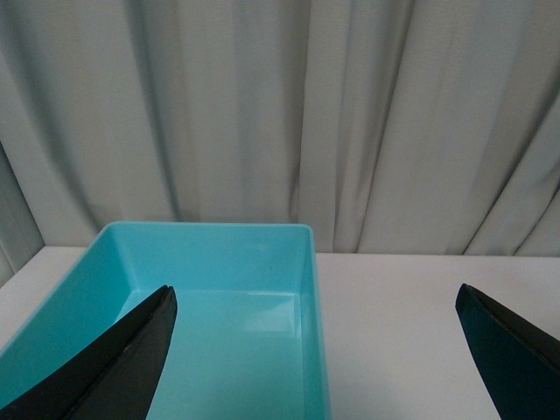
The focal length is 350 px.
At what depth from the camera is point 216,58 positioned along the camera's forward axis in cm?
36.6

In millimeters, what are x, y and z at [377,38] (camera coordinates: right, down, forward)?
(105, -188, 371)

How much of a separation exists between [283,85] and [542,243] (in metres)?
0.452

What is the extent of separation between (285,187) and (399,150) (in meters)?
0.148

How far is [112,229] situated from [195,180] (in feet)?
0.388

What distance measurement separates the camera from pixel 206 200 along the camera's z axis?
1.525 ft

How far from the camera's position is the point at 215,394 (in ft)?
1.115

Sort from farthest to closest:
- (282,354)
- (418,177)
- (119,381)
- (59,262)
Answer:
(59,262), (418,177), (282,354), (119,381)

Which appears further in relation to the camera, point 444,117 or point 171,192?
point 171,192

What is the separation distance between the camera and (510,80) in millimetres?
391

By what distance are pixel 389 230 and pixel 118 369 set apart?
470 mm

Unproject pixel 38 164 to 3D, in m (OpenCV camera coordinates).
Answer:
(-0.311, -0.065, 0.445)

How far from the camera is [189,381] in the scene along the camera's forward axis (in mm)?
351

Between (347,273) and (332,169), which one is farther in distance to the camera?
(347,273)

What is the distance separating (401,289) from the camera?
47.3 centimetres

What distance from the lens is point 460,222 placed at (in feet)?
1.644

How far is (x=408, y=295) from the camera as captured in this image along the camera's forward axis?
1.520ft
